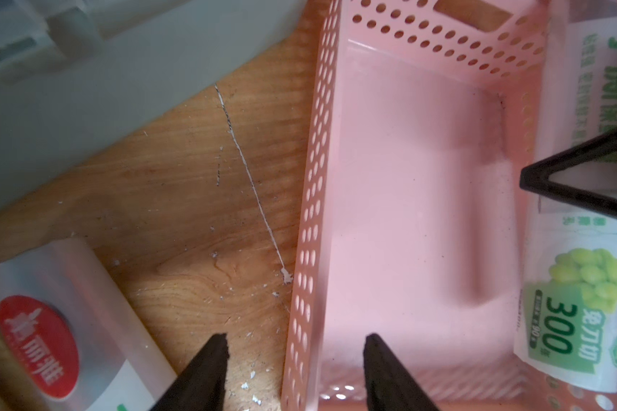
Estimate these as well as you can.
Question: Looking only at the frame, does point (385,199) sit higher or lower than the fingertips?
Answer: higher

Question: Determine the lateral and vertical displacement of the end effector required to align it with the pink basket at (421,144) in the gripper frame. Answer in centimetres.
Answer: right by 12.6 cm, then up by 3.4 cm

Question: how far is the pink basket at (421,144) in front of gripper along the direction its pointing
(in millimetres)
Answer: approximately 174 mm

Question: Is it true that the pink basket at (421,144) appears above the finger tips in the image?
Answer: yes

